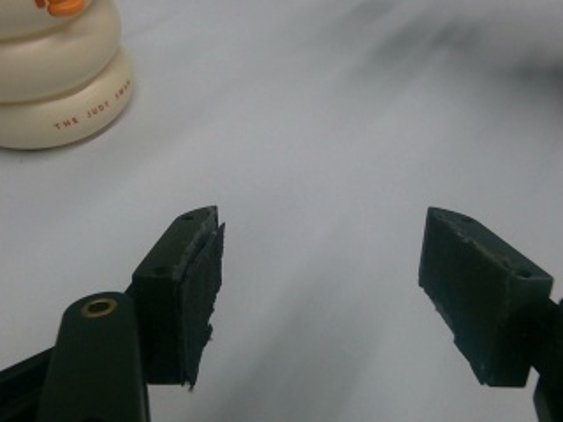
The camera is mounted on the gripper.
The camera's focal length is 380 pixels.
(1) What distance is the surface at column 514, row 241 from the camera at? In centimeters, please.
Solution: 21.5 cm
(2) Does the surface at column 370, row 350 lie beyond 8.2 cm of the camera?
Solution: Yes
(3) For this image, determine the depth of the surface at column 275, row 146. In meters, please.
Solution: 0.241 m
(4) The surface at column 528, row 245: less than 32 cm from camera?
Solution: Yes
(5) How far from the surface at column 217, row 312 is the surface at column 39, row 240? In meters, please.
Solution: 0.096 m
